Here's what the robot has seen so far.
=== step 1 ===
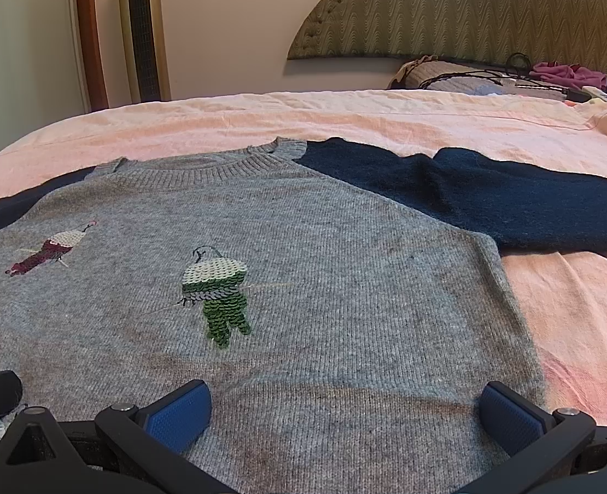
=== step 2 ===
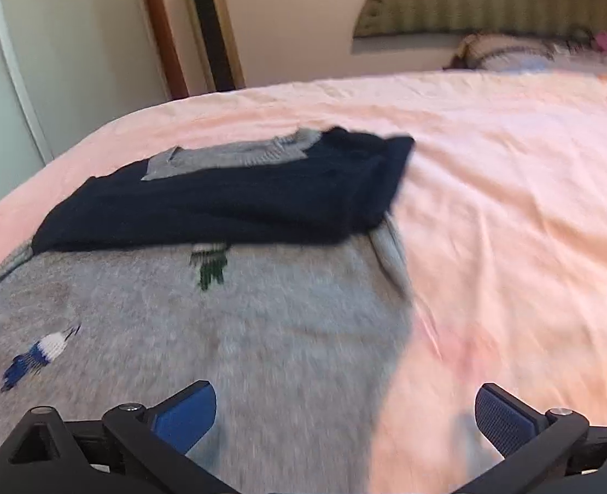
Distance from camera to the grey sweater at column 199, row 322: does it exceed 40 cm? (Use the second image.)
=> No.
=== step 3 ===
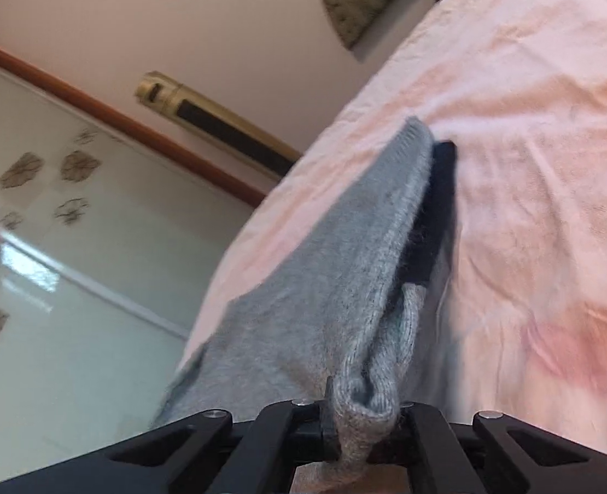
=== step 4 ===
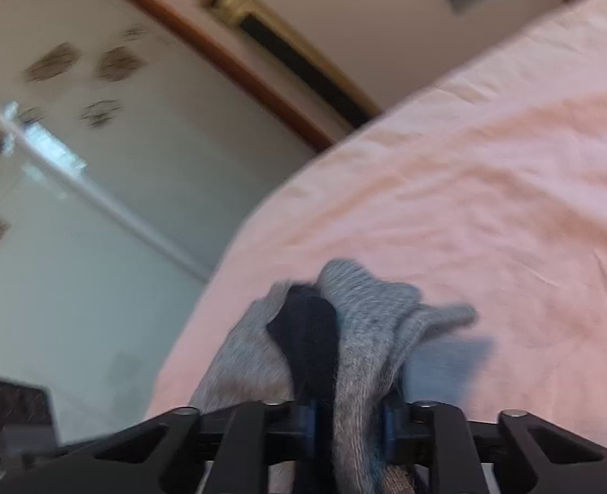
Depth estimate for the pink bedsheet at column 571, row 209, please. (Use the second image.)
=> Roughly 24.3 cm.
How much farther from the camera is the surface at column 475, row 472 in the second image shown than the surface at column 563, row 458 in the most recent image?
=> 6.6 cm.
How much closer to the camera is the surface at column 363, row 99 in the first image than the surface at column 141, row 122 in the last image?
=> 62.2 cm.
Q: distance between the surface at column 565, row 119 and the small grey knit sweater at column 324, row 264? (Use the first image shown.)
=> Roughly 49.9 cm.
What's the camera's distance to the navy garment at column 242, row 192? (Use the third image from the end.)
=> Roughly 33.1 cm.
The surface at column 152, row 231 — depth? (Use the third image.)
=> Roughly 139.2 cm.
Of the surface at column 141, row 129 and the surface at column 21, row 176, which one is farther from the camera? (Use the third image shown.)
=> The surface at column 141, row 129.
